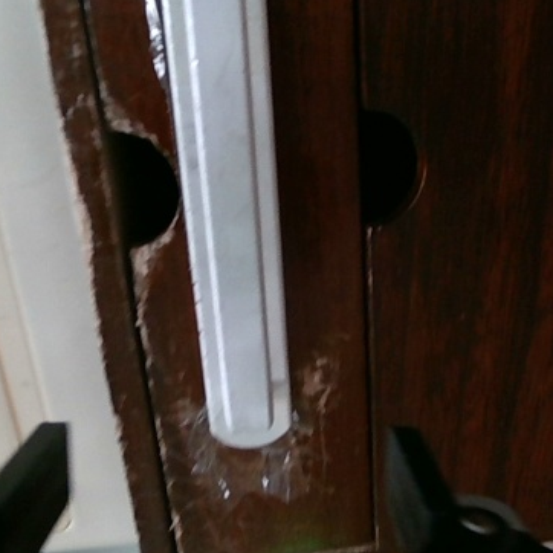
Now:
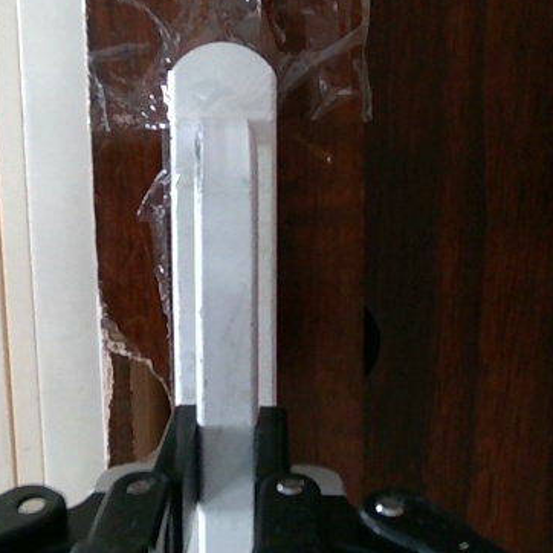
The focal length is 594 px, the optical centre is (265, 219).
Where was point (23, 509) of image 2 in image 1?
on the gripper
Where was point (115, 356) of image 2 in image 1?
[90, 203]
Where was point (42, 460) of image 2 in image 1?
[23, 330]
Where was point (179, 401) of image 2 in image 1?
moved
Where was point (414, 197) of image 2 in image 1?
out of view
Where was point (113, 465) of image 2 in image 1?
[106, 330]
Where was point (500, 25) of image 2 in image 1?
out of view
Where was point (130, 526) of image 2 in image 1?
on the gripper
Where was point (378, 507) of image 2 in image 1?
on the gripper
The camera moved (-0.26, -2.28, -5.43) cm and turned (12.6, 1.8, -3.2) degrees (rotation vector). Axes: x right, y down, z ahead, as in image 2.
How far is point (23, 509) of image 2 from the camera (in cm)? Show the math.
Same point in image 1: it moves with the camera, so can't triangulate
Estimated depth ≈ 10.4 cm
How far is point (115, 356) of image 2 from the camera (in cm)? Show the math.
Same point in image 1: (90, 203)
Lens distortion: small
With the camera's turn undone = (90, 203) rotated by (-12.6, -1.8, 3.2) degrees = (64, 325)
Shift in x = 64 - 115 = -51 px
Pixels from centre = 64 - 265 = -201 px
Depth = (focal length · move right - pixels from centre · move ahead) / shift = (594 · (-0.26) - (-201) · (-5.43)) / (-51) = (-154.44 - 1091.43) / (-51) = -1245.87 / (-51) = 24.4 cm
